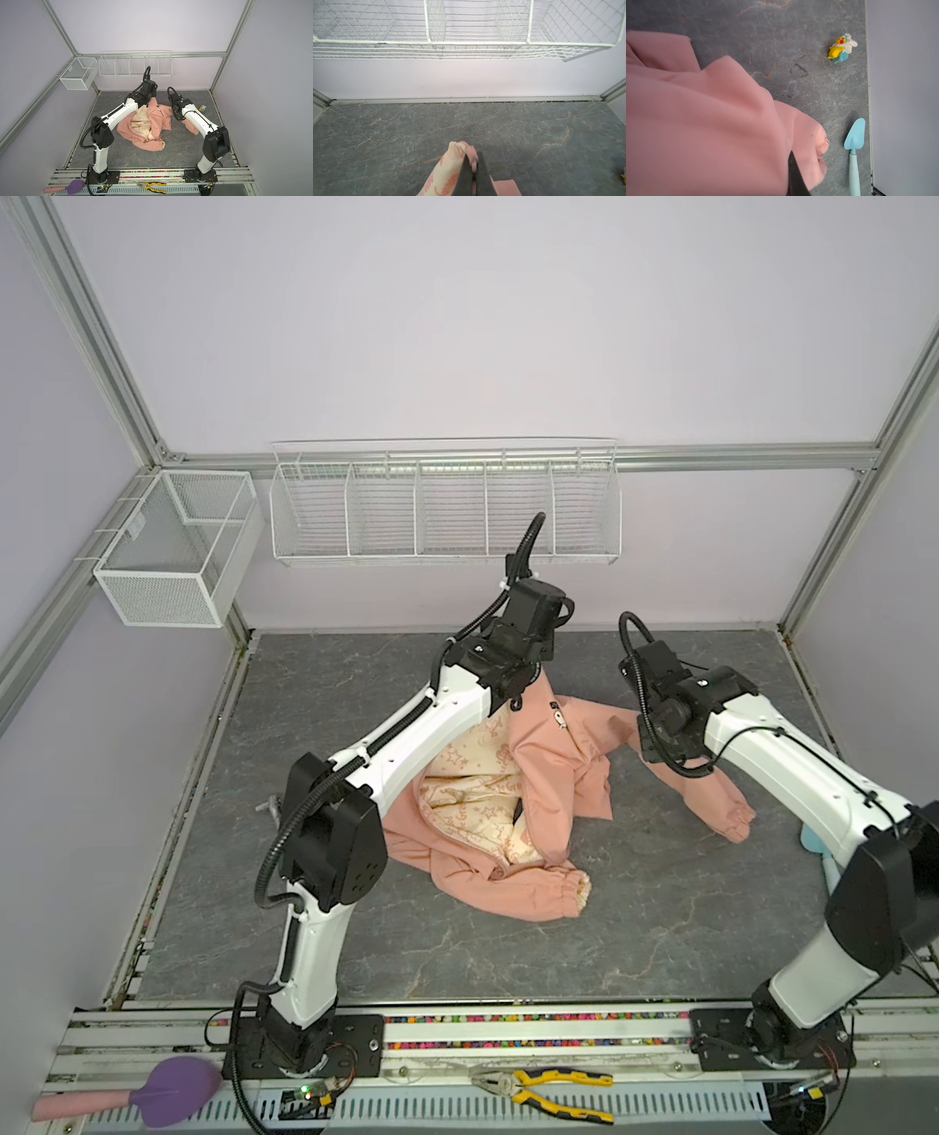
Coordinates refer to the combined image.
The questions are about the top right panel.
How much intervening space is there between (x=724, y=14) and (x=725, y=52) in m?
0.071

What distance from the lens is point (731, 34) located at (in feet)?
0.734

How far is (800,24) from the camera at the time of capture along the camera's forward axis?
0.269 m

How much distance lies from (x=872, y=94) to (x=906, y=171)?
0.706 ft

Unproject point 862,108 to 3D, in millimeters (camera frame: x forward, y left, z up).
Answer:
(333, -236, -40)

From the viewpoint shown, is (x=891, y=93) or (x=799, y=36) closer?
(x=799, y=36)

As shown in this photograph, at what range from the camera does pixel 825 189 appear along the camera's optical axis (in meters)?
0.293

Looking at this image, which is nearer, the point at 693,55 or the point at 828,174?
the point at 693,55

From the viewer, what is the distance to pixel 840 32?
0.306 metres

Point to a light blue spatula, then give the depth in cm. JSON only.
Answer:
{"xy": [854, 144], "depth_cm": 30.9}

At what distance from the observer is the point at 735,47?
0.741 feet

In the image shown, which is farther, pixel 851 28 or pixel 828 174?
pixel 851 28

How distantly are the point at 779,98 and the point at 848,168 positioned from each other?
0.285 meters

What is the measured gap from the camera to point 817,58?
28.5 centimetres

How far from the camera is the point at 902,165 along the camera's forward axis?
1.019 feet

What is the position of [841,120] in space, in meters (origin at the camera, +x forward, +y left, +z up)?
(0.308, -0.160, -0.068)

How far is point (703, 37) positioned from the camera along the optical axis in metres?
0.209

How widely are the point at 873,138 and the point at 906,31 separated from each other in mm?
298
